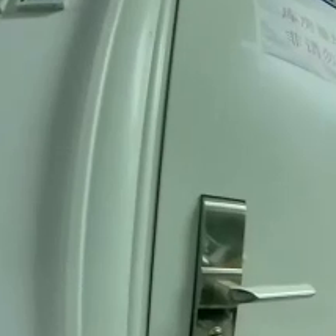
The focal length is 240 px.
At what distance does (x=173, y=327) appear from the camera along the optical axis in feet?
0.885

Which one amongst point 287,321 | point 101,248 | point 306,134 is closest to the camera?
point 101,248

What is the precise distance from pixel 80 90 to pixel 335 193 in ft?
1.473

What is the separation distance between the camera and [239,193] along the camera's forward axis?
1.118 ft

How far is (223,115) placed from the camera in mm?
370

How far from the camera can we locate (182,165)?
0.335 meters

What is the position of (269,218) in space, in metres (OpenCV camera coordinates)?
(0.156, 0.072, 0.341)

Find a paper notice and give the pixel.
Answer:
[308,35]

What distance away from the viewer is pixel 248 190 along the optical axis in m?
0.345

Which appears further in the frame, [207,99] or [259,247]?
[207,99]

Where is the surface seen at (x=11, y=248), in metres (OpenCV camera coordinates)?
(-0.198, 0.089, 0.256)

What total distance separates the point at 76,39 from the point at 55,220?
0.271 metres

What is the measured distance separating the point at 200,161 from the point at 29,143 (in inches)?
9.10

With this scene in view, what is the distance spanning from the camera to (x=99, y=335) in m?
0.237

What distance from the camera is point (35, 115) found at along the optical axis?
1.021 feet

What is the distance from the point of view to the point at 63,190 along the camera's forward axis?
0.288 metres

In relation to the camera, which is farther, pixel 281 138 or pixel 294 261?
pixel 281 138

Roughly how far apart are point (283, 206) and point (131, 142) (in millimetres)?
249
